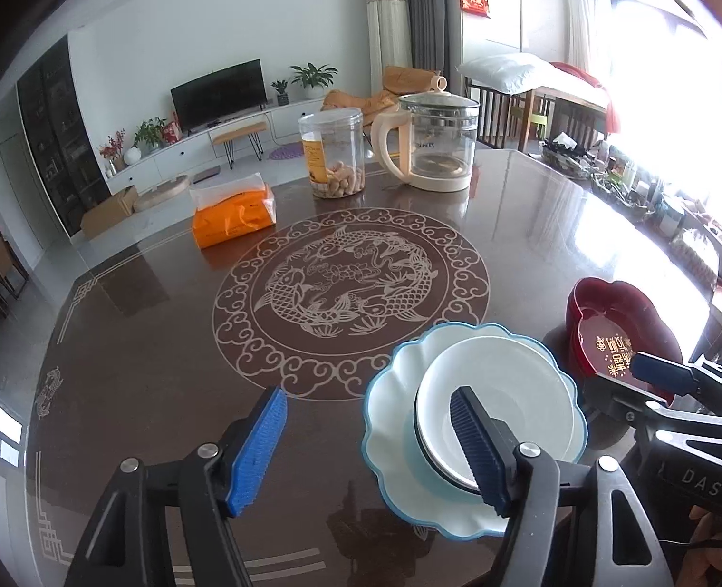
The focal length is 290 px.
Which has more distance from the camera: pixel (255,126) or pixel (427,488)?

Pixel (255,126), I'd say.

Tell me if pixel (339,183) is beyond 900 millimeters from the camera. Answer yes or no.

No

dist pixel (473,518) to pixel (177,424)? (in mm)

Roughly 287 millimeters in a straight line.

